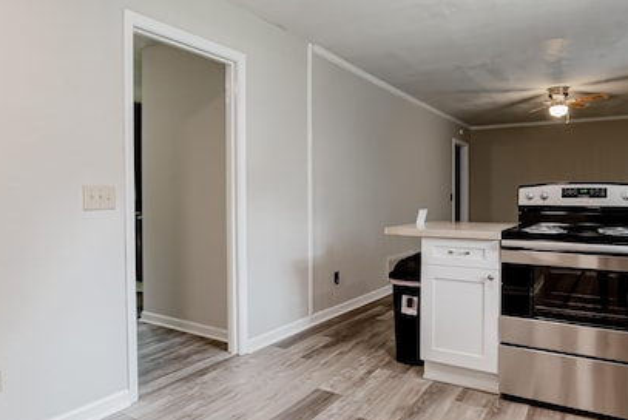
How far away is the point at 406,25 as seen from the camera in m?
3.39

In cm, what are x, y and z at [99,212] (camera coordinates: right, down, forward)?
(-108, 1, 234)

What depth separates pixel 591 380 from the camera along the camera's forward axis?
2279 mm

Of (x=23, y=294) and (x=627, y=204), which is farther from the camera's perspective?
(x=627, y=204)

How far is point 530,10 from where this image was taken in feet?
10.1

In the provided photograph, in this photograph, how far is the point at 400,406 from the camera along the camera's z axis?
2.44 metres

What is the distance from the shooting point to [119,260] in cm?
244

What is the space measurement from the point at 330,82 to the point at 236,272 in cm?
202

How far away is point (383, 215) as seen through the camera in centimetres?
518

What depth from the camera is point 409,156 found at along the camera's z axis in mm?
5836

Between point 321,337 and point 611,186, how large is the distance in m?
2.27

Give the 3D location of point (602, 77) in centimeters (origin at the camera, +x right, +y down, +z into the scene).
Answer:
(314, -144, 481)

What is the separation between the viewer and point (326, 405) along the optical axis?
2.46 metres

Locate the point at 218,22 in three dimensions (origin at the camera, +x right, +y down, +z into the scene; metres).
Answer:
(-0.62, -1.22, 2.96)

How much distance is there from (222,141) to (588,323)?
8.80ft

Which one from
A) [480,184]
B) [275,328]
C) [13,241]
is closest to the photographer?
[13,241]

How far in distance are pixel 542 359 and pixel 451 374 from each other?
0.56 m

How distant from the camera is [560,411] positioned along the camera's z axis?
2369mm

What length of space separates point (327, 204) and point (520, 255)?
2.01 m

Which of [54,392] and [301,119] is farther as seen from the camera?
[301,119]

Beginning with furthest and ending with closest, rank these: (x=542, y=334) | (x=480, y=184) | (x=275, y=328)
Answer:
(x=480, y=184), (x=275, y=328), (x=542, y=334)

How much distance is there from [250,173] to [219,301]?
43.1 inches

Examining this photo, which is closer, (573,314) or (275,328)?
(573,314)
